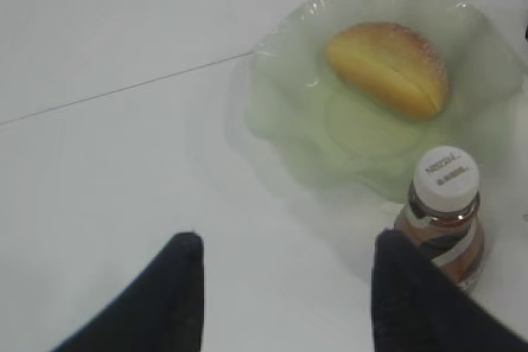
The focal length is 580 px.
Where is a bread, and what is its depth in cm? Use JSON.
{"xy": [388, 68], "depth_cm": 47.0}
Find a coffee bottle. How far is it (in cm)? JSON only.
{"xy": [443, 211], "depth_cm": 30.3}
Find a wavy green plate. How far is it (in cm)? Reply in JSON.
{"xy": [287, 128], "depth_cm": 49.2}
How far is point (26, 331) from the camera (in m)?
0.46
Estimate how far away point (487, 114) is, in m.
0.46
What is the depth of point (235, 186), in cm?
49.8
